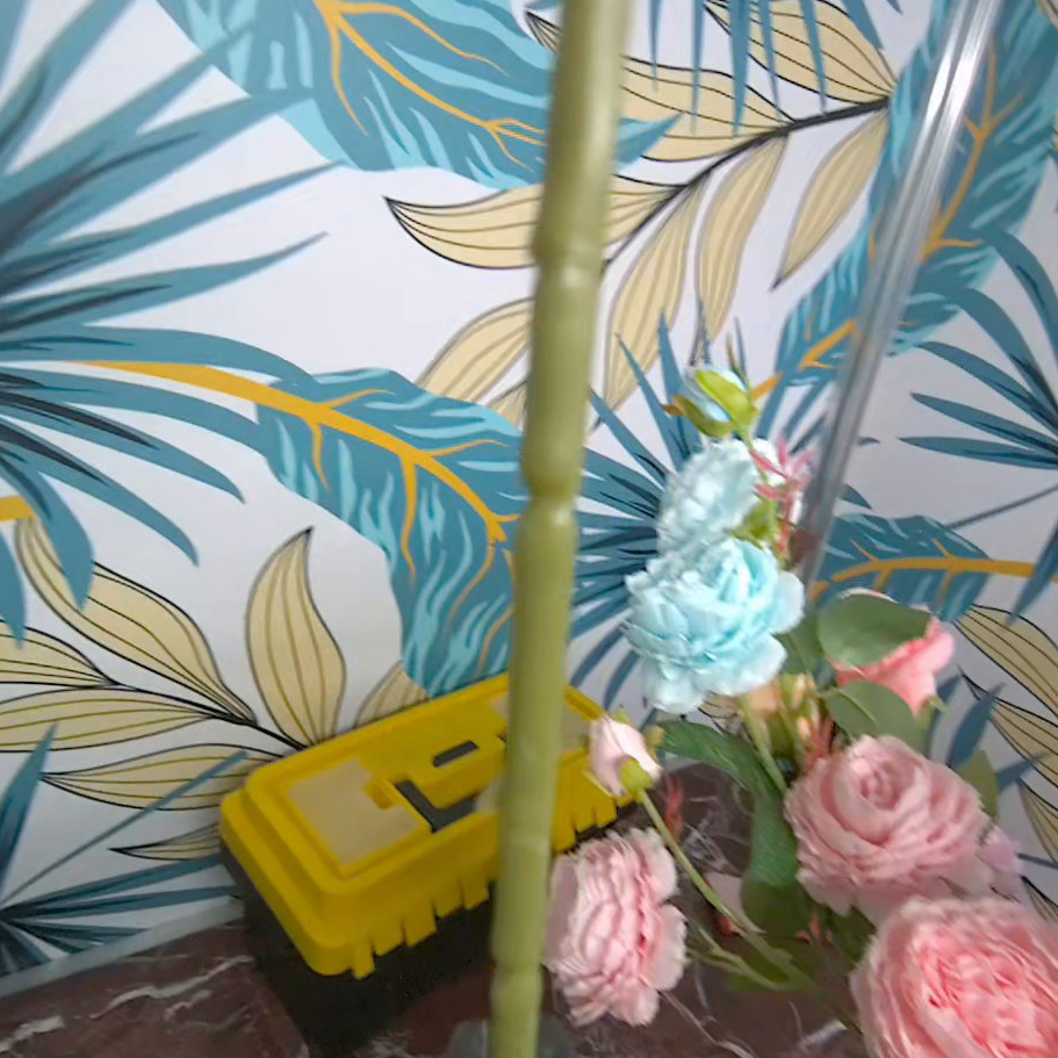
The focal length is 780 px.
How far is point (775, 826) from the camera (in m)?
0.33
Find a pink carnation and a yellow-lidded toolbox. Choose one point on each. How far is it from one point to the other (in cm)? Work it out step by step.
Pink carnation: at (999, 1014), depth: about 22.9 cm
Yellow-lidded toolbox: at (357, 826), depth: about 59.0 cm
Difference across the image: about 26.1 cm
Depth difference = 59.0 - 22.9 = 36.1 cm
Straight-line distance = sqrt(difference across the image^2 + depth difference^2) = sqrt(26.1^2 + 36.1^2) = 44.5 cm
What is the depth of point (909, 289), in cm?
84.0
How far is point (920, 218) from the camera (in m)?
0.81
